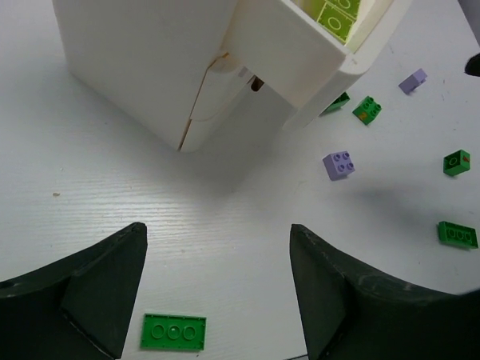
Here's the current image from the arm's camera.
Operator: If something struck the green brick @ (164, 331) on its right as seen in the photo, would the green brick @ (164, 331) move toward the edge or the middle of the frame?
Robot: the edge
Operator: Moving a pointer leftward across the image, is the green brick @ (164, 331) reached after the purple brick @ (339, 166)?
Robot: yes
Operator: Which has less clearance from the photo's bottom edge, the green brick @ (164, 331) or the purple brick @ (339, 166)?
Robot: the green brick
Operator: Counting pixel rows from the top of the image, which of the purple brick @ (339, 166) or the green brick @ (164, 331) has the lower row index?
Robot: the purple brick
